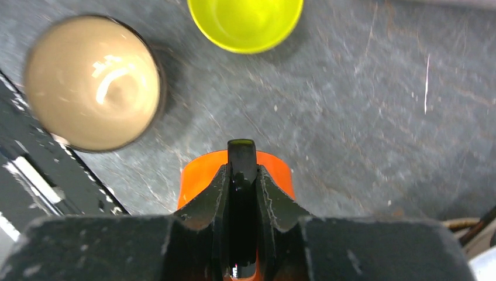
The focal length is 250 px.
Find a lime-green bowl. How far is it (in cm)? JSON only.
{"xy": [247, 26], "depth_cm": 28.8}
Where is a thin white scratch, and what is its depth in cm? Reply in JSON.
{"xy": [429, 54], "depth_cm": 30.3}
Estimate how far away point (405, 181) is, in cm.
31.9
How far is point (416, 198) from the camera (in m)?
0.32
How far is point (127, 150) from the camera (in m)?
0.31
